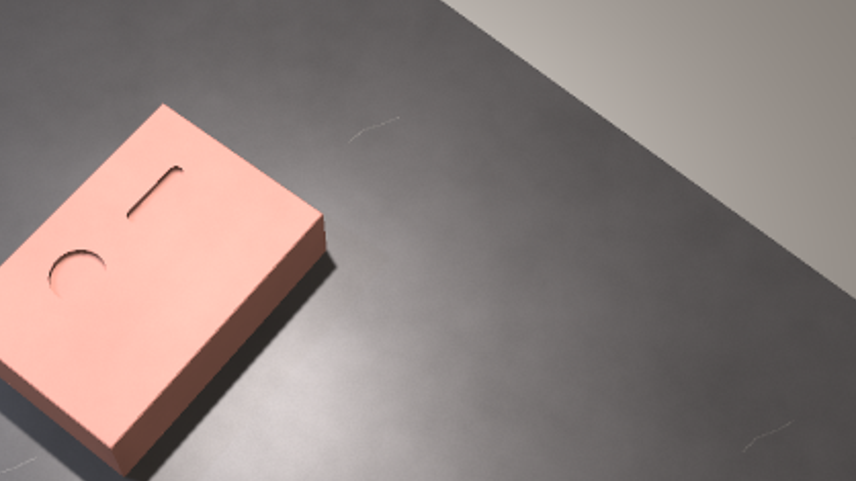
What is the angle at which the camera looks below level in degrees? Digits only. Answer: 63
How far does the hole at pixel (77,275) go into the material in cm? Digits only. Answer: 0.3
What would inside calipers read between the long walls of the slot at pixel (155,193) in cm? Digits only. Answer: 0.6
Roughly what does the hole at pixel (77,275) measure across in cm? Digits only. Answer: 2.2
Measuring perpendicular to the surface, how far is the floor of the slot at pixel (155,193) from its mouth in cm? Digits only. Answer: 0.3
